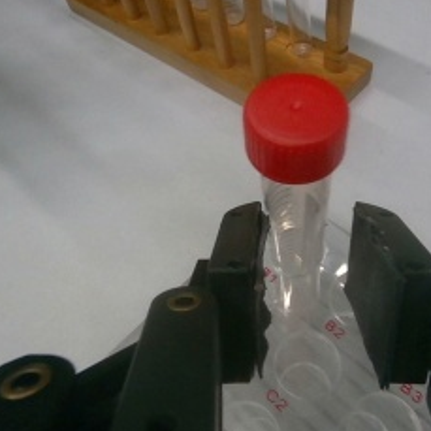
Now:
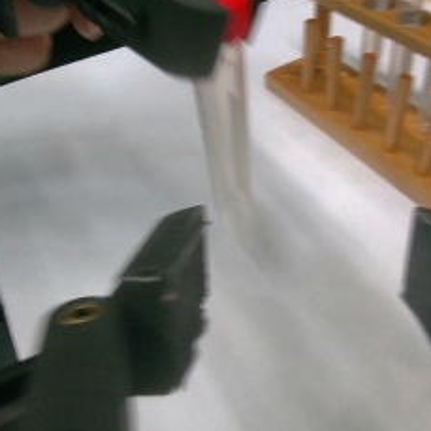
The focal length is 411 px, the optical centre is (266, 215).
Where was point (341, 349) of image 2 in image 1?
[148, 258]
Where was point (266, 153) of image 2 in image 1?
[71, 80]
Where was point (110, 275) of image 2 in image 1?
out of view
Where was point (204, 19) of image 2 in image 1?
moved
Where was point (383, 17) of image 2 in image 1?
out of view
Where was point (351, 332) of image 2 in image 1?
[159, 240]
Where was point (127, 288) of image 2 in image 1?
on the gripper
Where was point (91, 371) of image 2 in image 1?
on the gripper
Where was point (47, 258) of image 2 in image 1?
out of view
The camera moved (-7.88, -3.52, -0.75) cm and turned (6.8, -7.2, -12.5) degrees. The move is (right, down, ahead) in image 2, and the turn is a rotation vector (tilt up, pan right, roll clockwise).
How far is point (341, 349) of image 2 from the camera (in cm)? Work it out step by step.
In image 1: (148, 258)
Lens distortion: small
With the camera's turn undone = (148, 258) rotated by (-6.8, 7.2, 12.5) degrees = (189, 285)
Disparity in x = 189 − 341 = -152 px
Pixels from centre = 189 − 266 = -77 px
Depth = (focal length × move right − pixels from centre × move ahead) ÷ disparity = (411 × (-7.88) − (-77) × (-0.75)) ÷ (-152) = (-3238.68 − 57.75) ÷ (-152) = -3296.43 ÷ (-152) = 21.7 cm
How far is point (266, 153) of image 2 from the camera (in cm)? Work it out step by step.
In image 1: (71, 80)
Lens distortion: small
With the camera's turn undone = (71, 80) rotated by (-6.8, 7.2, 12.5) degrees = (162, 106)
Disparity in x = 162 − 266 = -104 px
Pixels from centre = 162 − 266 = -104 px
Depth = (focal length × move right − pixels from centre × move ahead) ÷ disparity = (411 × (-7.88) − (-104) × (-0.75)) ÷ (-104) = (-3238.68 − 78) ÷ (-104) = -3316.68 ÷ (-104) = 31.9 cm
